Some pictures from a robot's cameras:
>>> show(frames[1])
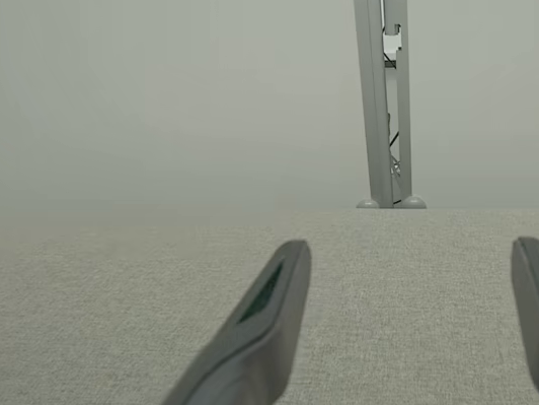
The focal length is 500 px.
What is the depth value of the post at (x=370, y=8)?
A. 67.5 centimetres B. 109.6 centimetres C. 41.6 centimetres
A. 67.5 centimetres
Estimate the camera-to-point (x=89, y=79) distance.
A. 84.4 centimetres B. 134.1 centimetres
A. 84.4 centimetres
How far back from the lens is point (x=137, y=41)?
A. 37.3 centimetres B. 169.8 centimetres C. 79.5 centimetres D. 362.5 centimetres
C. 79.5 centimetres
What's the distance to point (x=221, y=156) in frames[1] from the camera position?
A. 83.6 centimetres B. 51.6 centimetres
A. 83.6 centimetres
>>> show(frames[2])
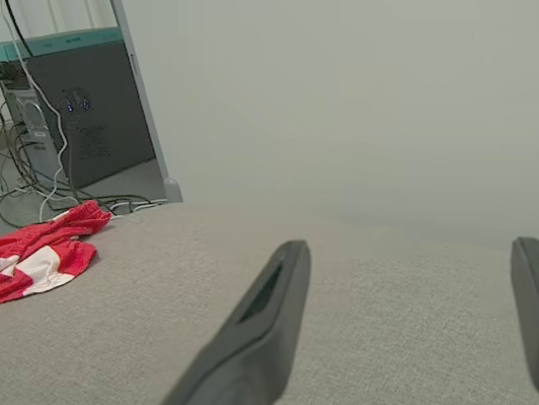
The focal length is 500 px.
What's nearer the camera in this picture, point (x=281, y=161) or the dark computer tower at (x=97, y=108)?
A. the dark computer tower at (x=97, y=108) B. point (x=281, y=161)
B. point (x=281, y=161)
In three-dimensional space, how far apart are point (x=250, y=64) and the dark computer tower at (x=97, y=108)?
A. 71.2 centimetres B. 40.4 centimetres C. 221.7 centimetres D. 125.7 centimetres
D. 125.7 centimetres
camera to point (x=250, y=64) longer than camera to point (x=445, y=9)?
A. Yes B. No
A. Yes
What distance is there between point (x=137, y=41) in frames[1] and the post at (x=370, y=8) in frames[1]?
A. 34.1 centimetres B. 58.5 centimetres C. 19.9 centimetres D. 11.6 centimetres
A. 34.1 centimetres
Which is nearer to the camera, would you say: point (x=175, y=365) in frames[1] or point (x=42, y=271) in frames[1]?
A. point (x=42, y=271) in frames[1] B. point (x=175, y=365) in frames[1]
B. point (x=175, y=365) in frames[1]
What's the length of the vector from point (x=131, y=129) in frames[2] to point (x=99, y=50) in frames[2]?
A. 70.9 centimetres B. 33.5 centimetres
B. 33.5 centimetres
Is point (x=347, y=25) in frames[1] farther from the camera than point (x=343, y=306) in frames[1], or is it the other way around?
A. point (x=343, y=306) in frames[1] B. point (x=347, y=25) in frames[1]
B. point (x=347, y=25) in frames[1]
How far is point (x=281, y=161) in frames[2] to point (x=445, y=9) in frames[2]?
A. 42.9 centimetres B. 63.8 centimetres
A. 42.9 centimetres
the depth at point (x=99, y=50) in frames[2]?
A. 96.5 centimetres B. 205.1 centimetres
B. 205.1 centimetres
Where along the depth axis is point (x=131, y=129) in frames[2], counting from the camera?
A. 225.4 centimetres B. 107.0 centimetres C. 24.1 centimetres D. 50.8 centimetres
A. 225.4 centimetres
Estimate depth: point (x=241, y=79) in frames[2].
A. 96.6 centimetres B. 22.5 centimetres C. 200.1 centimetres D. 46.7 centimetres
A. 96.6 centimetres
